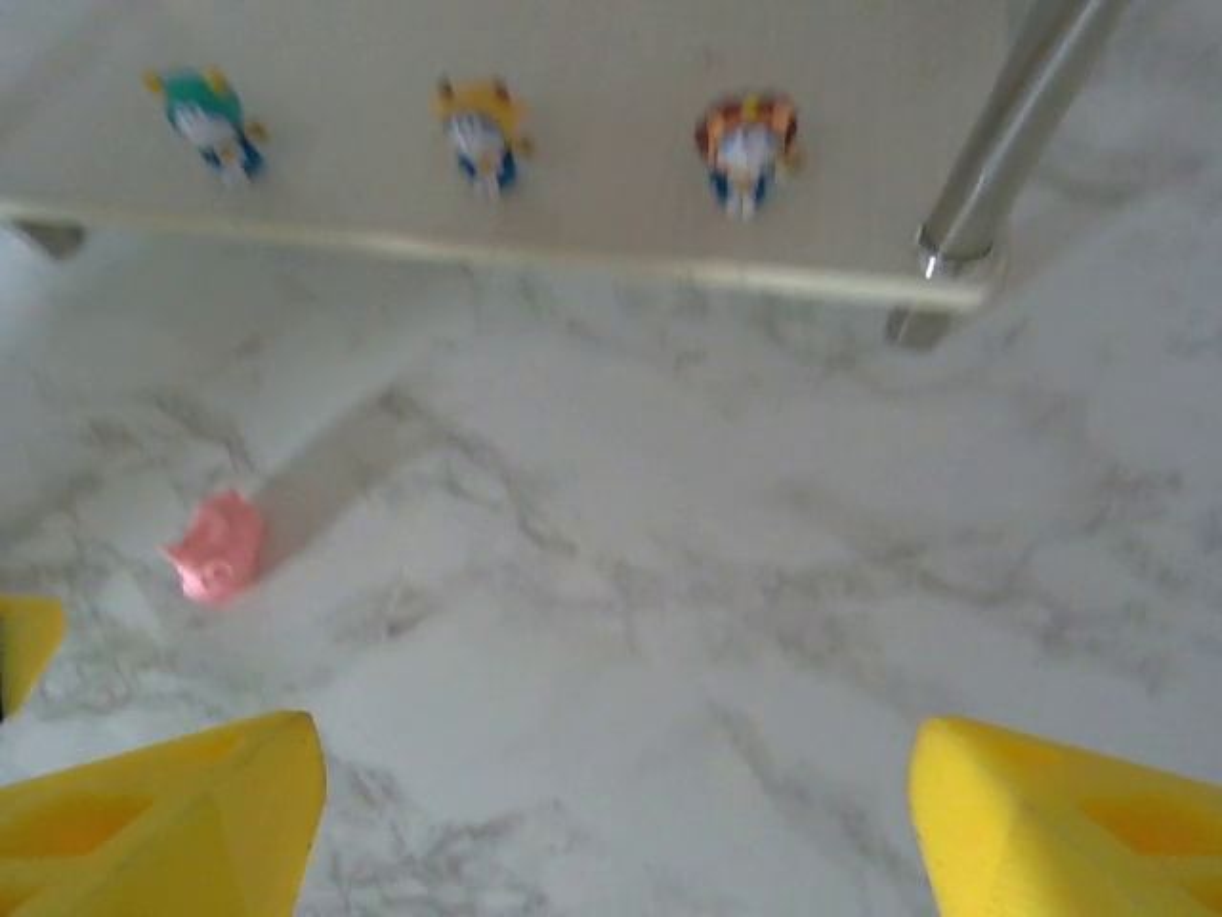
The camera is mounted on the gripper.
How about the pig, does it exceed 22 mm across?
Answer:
Yes.
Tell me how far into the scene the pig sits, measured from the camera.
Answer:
I'd say 321 mm.
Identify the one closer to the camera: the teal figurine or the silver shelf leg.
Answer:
The closer one is the silver shelf leg.
